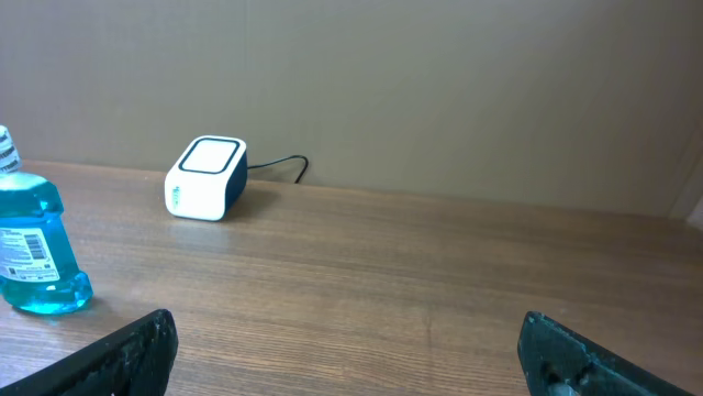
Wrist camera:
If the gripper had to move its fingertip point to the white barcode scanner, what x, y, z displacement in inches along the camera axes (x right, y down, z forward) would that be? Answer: [-7.8, -2.4, 15.7]
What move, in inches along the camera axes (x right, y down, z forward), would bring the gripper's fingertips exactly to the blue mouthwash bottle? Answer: [-10.8, 1.7, 8.8]
